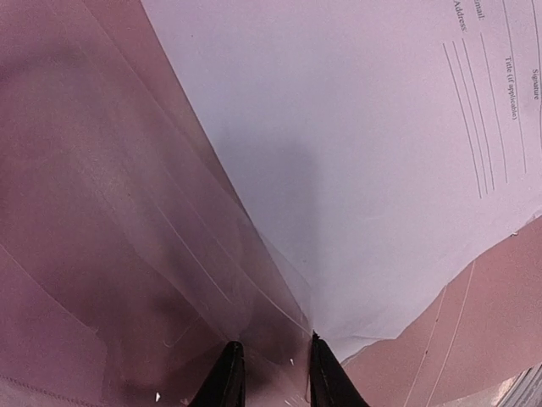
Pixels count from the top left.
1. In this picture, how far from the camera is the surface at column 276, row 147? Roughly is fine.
9 cm
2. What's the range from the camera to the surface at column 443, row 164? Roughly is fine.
11 cm
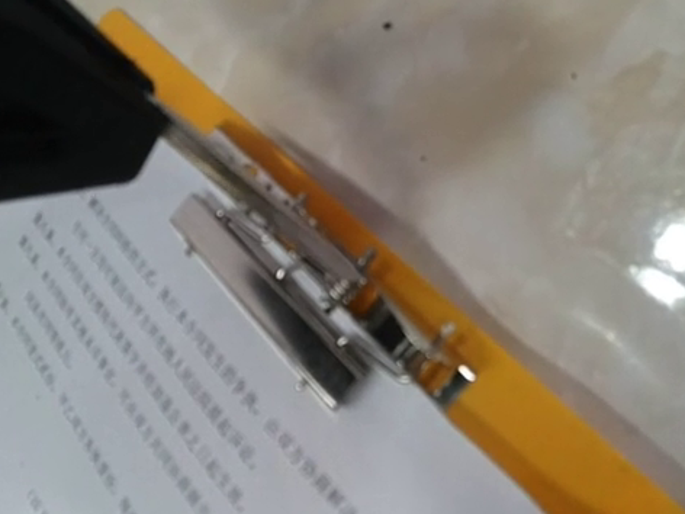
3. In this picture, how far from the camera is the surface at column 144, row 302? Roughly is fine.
19 cm
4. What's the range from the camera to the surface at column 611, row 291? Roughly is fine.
14 cm
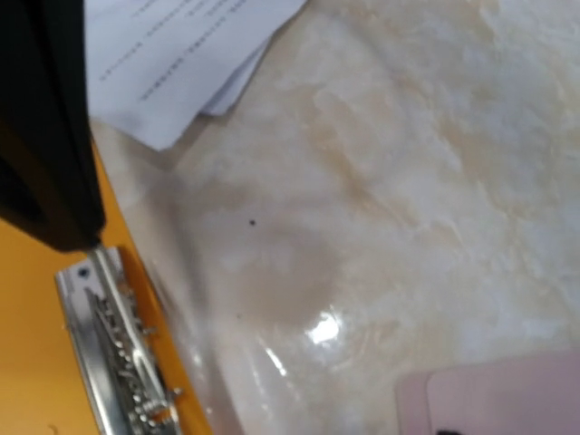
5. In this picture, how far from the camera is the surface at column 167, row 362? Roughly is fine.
15 cm
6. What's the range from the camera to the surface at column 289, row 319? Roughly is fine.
16 cm
